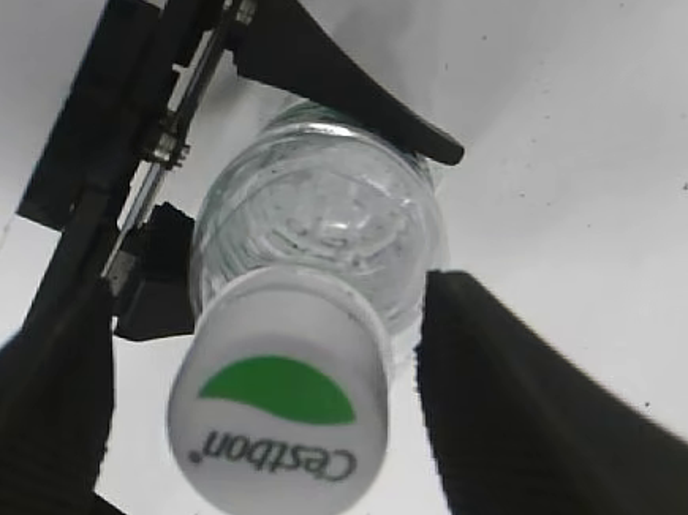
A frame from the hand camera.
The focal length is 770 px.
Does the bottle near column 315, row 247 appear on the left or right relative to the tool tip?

That's right.

